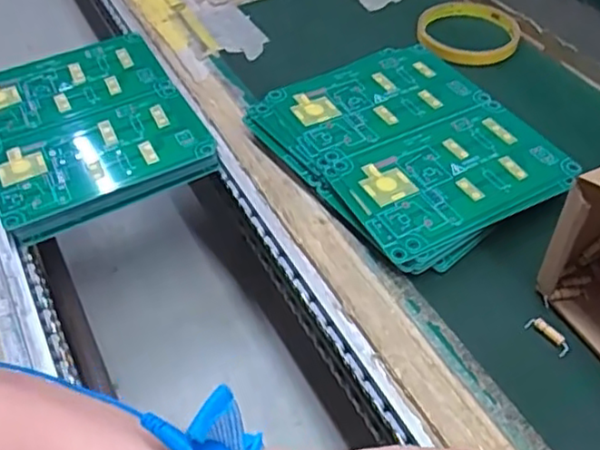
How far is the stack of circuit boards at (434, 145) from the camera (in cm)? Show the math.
Opposite edges: (276, 90), (465, 256)
Real size ≈ 16.6 cm
Size in pixels = √((465 - 276)² + (256 - 90)²) = 252 px
Focal length ≈ 640 px
Depth = focal length × real size / size in pixels = 640 × 16.6 / 252 = 42.2 cm
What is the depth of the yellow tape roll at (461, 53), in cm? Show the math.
Opposite edges: (416, 23), (520, 40)
Real size ≈ 8.8 cm
Size in pixels = √((520 - 416)² + (40 - 23)²) = 105 px
Depth = focal length × real size / size in pixels = 640 × 8.8 / 105 = 53.6 cm
